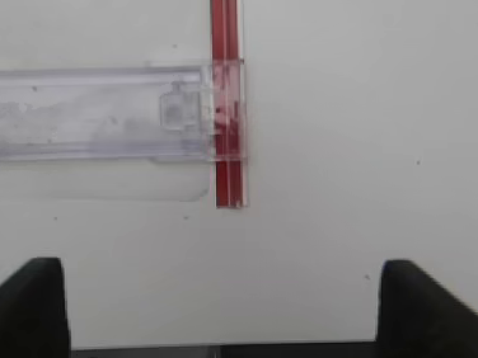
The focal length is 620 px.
In the pointing direction, the distance still to close between the jaws and the red strip is 121 mm.
